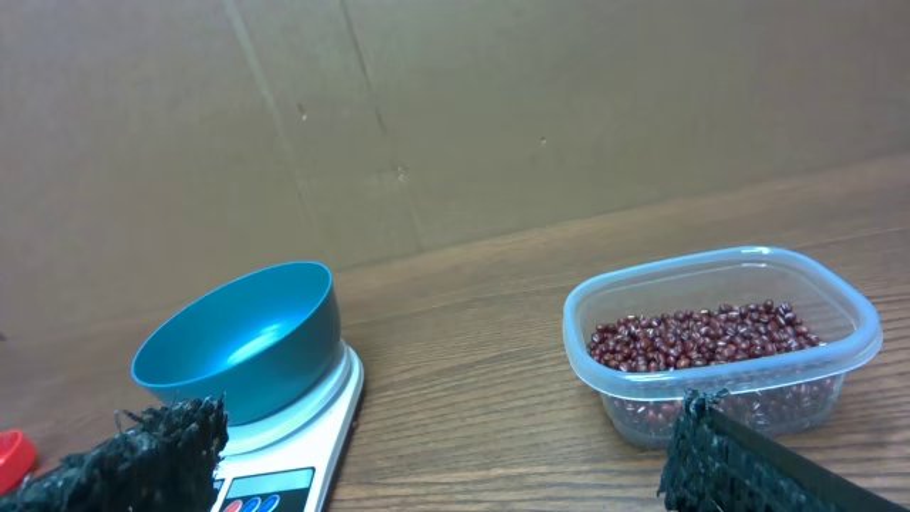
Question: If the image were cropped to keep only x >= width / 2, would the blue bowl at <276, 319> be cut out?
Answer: yes

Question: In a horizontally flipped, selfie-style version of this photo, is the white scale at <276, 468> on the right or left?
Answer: right

